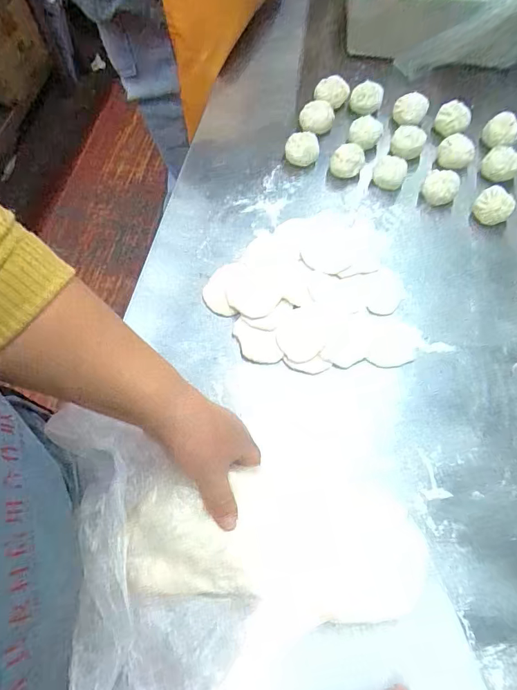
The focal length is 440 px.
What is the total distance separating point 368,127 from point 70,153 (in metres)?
1.37

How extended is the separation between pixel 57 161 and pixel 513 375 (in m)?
1.63

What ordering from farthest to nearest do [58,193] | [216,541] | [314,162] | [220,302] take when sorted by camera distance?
[58,193]
[314,162]
[220,302]
[216,541]

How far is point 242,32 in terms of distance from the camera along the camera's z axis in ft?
1.97

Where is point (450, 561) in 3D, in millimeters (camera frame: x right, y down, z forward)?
(171, 193, 392)

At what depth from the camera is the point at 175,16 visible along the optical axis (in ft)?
1.79

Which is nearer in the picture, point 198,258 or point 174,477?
point 174,477

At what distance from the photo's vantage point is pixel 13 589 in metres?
0.20

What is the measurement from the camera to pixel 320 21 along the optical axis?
24.01 inches

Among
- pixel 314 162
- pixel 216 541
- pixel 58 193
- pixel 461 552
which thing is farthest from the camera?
pixel 58 193

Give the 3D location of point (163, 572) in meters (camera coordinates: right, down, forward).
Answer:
(-0.075, 0.180, 0.349)

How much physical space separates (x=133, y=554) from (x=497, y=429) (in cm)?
35.2

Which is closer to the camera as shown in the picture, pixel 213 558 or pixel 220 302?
pixel 213 558

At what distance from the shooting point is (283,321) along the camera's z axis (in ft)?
1.53

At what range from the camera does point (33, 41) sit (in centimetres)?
135.8

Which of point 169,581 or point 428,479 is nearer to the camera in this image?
point 169,581

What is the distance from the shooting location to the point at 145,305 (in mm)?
481

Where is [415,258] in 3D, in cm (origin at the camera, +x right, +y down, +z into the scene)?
(17.8, -9.8, 49.8)

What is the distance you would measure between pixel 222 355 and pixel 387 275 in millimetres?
202

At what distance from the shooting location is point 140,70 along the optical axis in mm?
636

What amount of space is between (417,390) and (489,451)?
0.09m

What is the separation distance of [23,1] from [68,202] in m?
0.56

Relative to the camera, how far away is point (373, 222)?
20.26 inches
